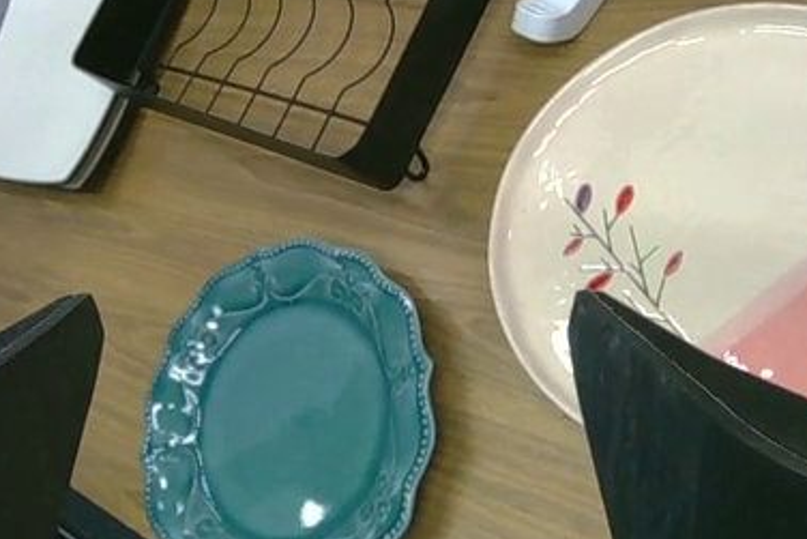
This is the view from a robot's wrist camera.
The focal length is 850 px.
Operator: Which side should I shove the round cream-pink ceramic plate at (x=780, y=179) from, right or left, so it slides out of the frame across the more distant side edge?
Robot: right
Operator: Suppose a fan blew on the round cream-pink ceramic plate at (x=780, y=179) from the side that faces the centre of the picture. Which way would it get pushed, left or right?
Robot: right
